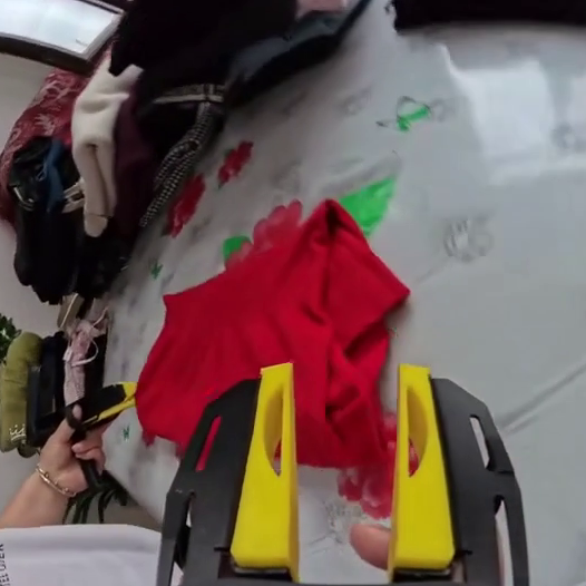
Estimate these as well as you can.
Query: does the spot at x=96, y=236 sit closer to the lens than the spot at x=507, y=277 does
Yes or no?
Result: No
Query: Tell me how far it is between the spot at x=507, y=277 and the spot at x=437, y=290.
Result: 4.5 cm
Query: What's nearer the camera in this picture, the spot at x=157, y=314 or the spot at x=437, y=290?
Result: The spot at x=437, y=290
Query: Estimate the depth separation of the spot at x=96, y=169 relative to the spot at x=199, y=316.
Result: 13.6 cm
